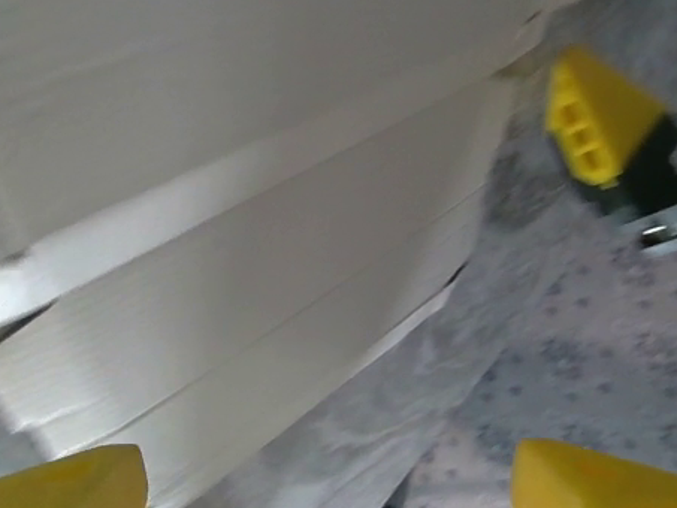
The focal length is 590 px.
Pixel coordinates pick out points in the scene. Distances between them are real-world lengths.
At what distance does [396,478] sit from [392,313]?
0.950 ft

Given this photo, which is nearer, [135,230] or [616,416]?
[135,230]

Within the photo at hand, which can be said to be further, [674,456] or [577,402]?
[577,402]

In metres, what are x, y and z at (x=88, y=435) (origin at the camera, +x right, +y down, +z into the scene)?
(-0.087, 0.063, 0.201)

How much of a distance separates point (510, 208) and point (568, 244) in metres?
0.164

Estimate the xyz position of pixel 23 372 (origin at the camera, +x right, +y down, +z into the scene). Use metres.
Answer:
(-0.090, 0.034, 0.164)

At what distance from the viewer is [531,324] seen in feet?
2.080

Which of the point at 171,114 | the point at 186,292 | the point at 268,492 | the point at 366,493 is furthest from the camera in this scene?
the point at 366,493

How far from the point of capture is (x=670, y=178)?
0.271 m

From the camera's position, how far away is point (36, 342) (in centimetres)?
16.1

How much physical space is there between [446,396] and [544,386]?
168mm

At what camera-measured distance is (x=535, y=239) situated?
1.389ft

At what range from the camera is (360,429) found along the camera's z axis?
0.396 metres

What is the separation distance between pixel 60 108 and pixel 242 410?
175 millimetres

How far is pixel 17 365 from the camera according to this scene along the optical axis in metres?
0.161

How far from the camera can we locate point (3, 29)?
0.111 meters

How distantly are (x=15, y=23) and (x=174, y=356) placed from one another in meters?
0.128

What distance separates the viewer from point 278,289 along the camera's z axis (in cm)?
23.1

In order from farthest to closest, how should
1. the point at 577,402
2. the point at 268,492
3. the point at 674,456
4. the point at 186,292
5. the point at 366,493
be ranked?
the point at 577,402
the point at 674,456
the point at 366,493
the point at 268,492
the point at 186,292

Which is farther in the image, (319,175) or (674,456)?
(674,456)

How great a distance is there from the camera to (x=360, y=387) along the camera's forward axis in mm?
352

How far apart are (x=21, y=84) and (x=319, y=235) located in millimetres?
128

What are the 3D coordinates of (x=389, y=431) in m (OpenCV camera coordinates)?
(0.038, 0.133, 0.445)
